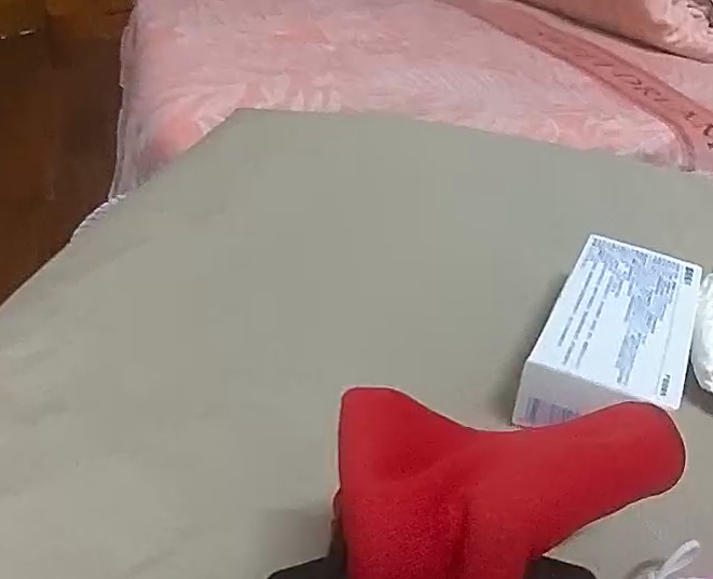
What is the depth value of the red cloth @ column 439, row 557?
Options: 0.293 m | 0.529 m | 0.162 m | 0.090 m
0.090 m
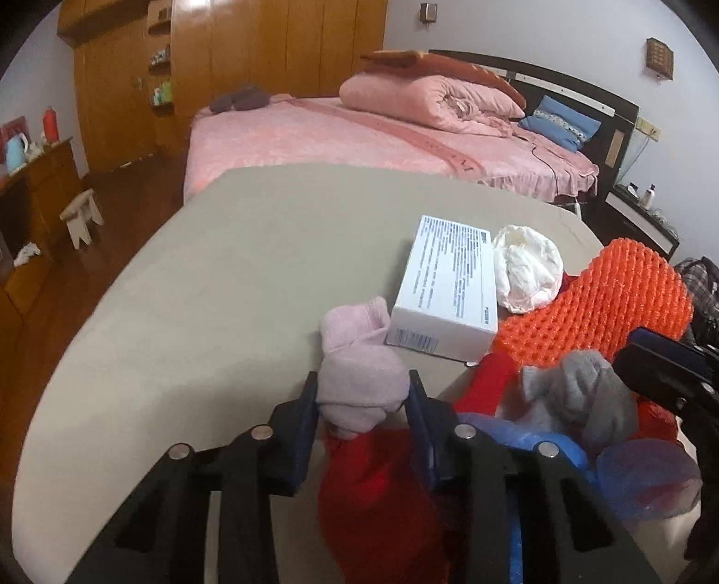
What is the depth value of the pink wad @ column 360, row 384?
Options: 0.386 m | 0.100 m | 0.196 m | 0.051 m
0.100 m
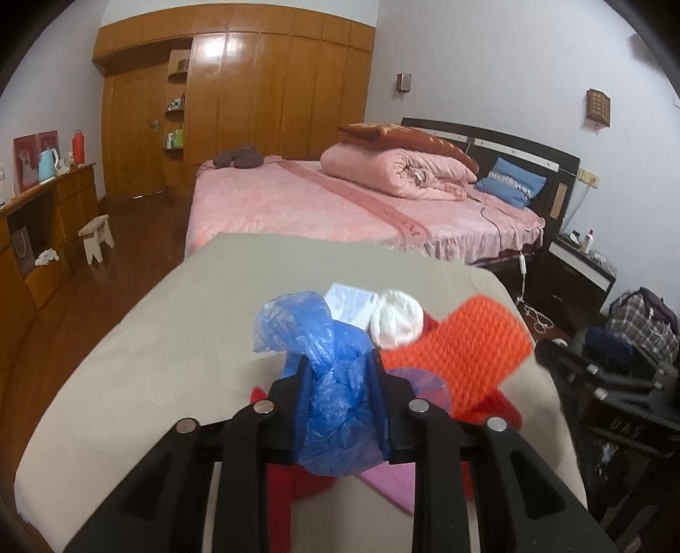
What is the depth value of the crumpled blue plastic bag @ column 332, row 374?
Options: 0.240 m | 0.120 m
0.120 m
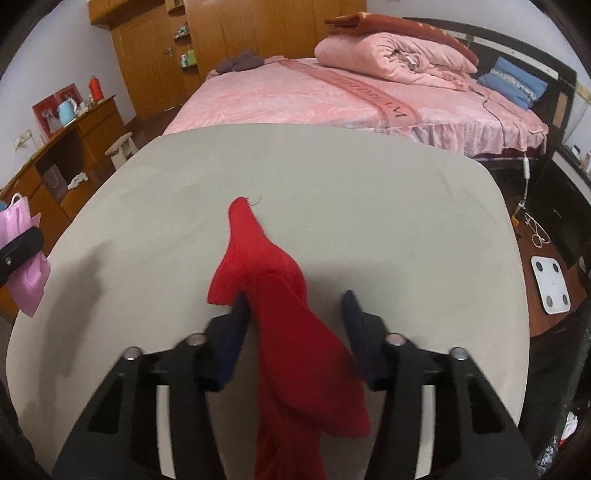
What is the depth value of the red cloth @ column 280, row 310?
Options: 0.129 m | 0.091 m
0.091 m
